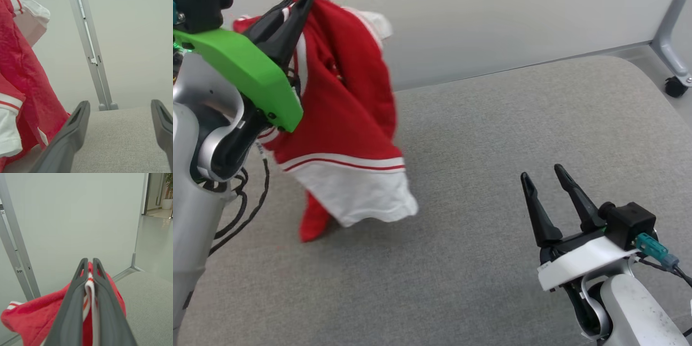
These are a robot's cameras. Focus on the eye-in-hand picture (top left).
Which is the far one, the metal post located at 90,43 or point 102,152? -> the metal post located at 90,43
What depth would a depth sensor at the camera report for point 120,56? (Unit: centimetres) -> approximately 72.0cm
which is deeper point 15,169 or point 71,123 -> point 15,169
